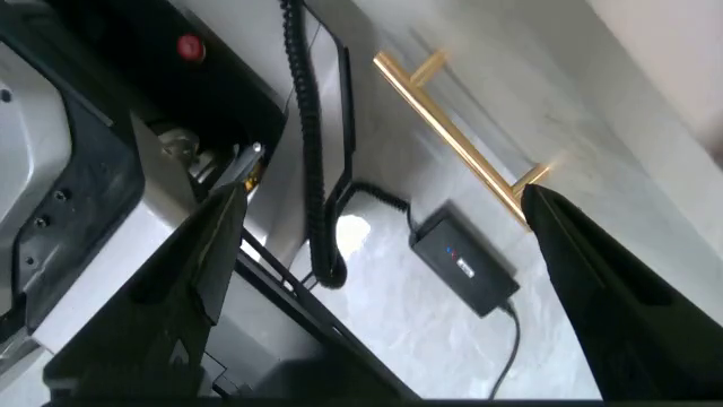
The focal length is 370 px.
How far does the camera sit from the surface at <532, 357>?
79.1 centimeters
